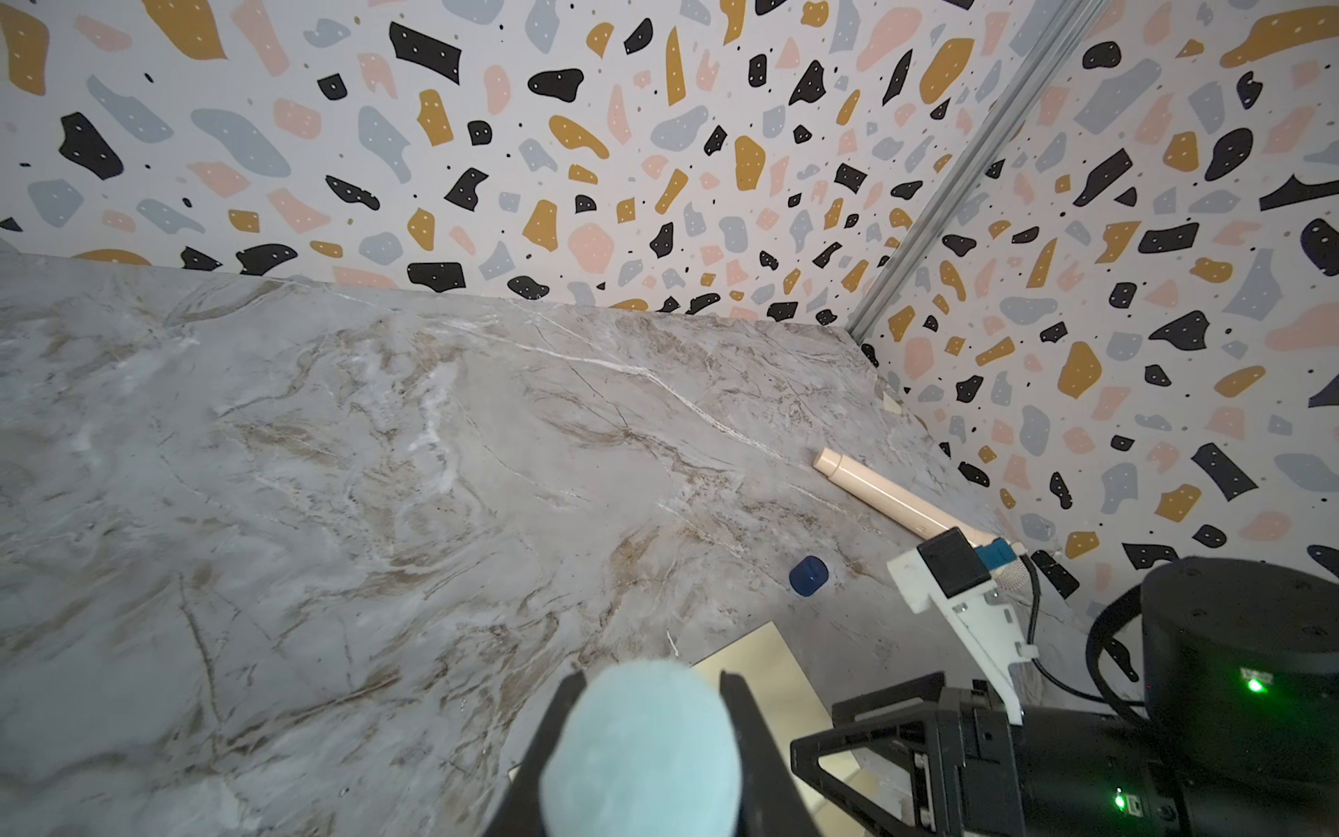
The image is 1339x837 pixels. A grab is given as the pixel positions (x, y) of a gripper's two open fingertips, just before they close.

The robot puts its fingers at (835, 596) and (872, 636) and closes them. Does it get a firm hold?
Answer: No

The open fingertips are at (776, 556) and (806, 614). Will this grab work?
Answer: No

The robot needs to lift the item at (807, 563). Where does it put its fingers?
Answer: [[786, 557], [824, 602]]

